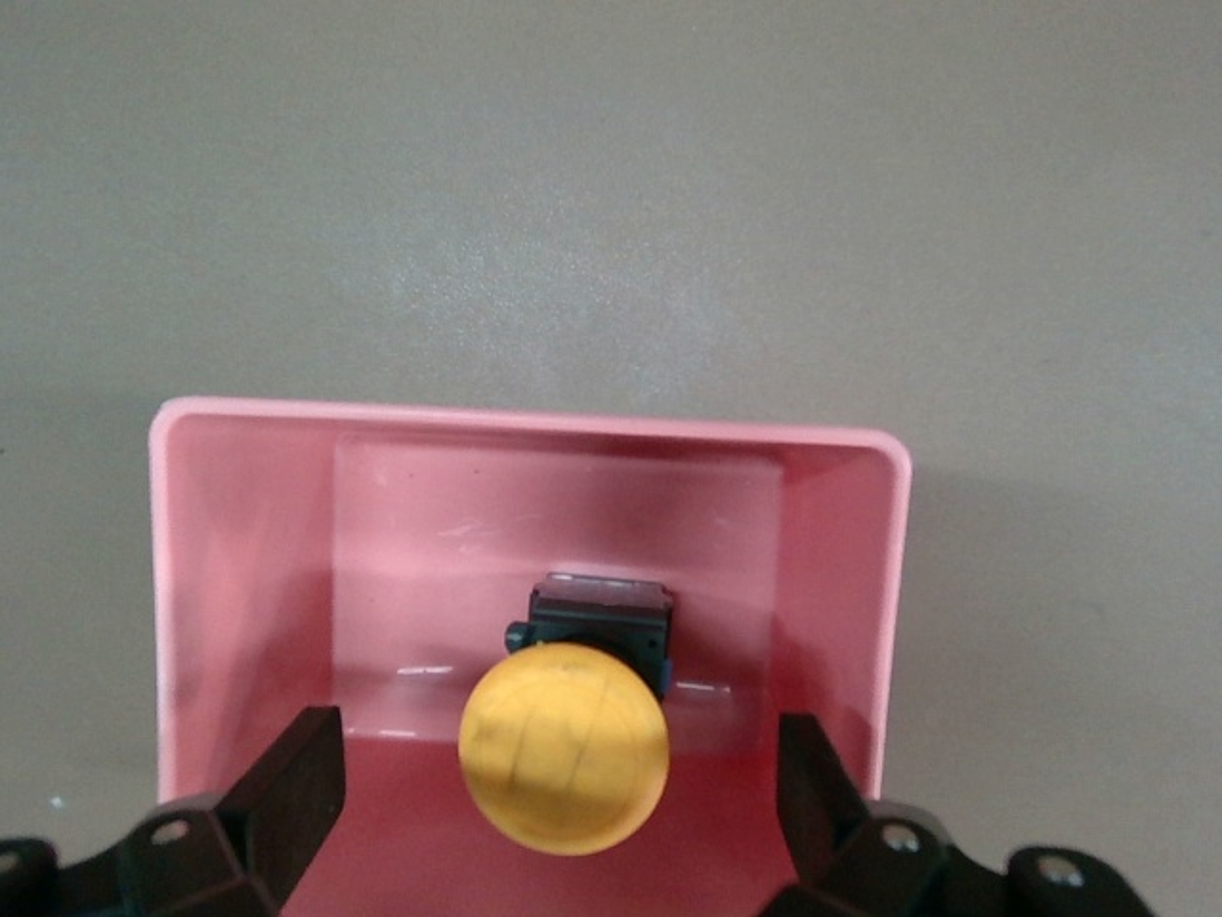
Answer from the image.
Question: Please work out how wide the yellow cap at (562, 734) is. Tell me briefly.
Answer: From the image, the width of the yellow cap at (562, 734) is estimated at 3.8 cm.

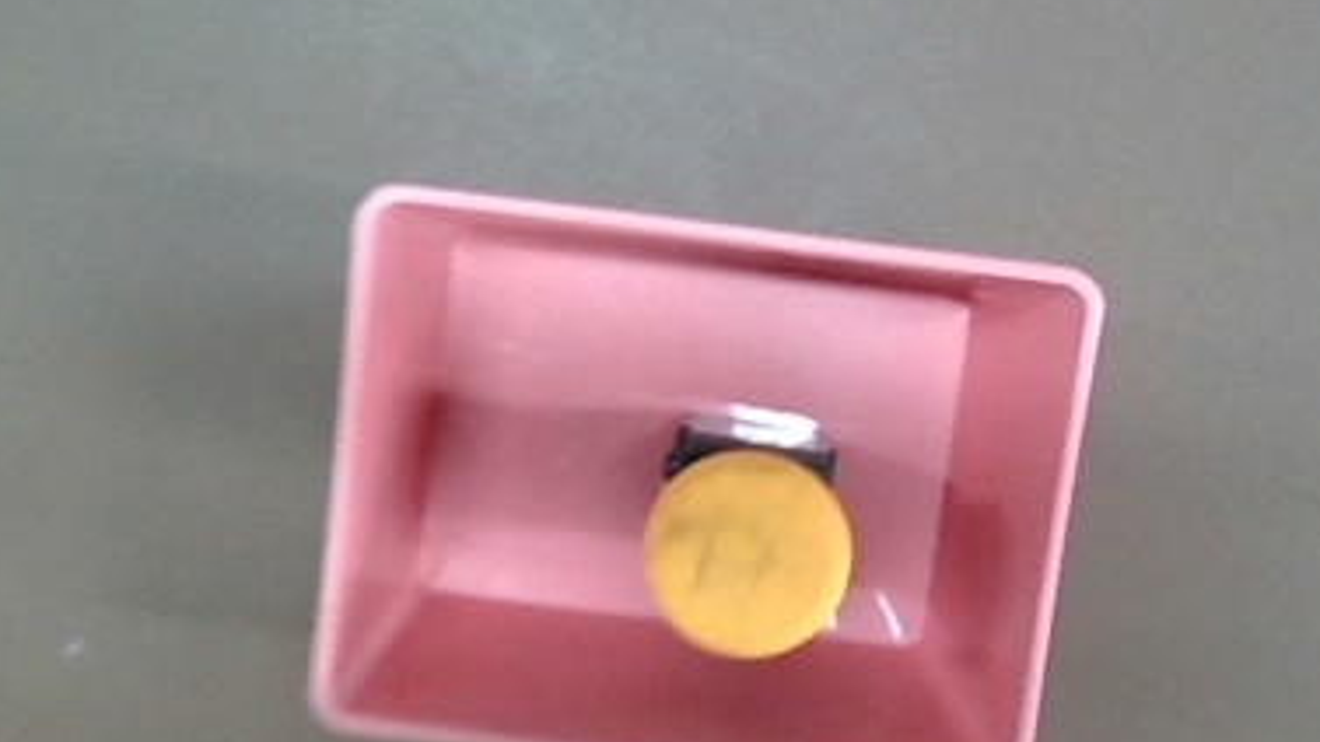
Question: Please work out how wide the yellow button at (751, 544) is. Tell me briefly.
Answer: From the image, the width of the yellow button at (751, 544) is estimated at 3.8 cm.

